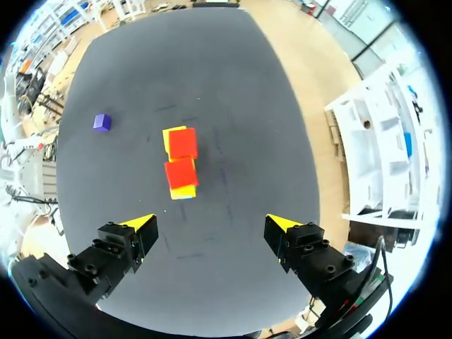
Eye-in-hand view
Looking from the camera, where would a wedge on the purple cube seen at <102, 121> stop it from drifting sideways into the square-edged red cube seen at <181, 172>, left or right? right
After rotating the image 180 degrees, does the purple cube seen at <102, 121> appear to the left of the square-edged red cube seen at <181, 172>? no
